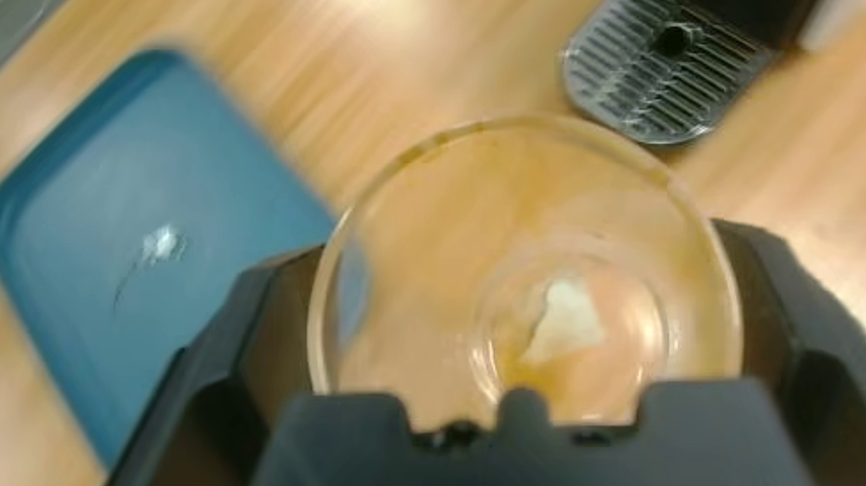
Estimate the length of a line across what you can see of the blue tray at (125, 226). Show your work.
Real span ≈ 17.2 cm
Edge pixels: (34, 345), (252, 128)
Apparent span = √((252 − 34)² + (345 − 128)²) = 308 px
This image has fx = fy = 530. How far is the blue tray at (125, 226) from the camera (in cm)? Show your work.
Distance = focal length × real span / apparent span = 530 × 17.2 / 308 = 29.6 cm
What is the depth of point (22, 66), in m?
0.352
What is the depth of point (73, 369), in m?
0.291
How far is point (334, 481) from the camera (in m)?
0.050
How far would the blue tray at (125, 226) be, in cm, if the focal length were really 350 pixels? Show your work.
Distance = focal length × real span / apparent span = 350 × 17.2 / 308 = 19.5 cm
